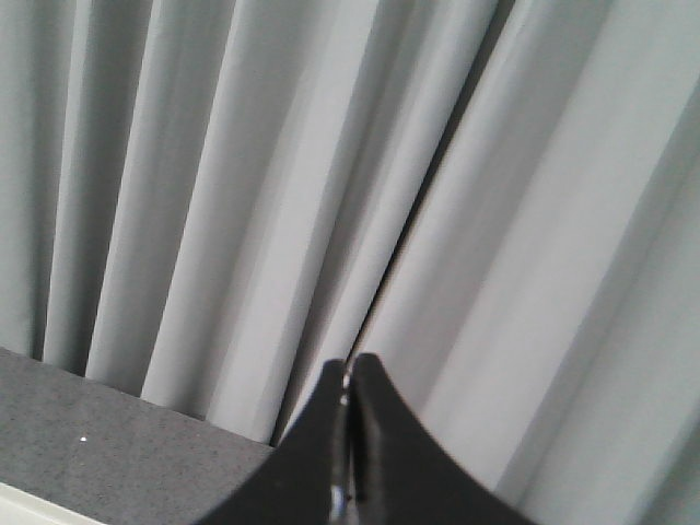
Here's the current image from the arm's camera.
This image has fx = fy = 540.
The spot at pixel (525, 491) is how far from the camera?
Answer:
About 71.2 cm.
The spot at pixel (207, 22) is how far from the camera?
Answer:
About 60.8 cm.
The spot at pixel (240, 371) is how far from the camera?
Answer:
About 69.9 cm.
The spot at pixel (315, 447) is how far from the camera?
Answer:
About 7.8 cm.
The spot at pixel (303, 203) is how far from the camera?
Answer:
About 61.3 cm.
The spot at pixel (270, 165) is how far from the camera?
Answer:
About 64.0 cm.
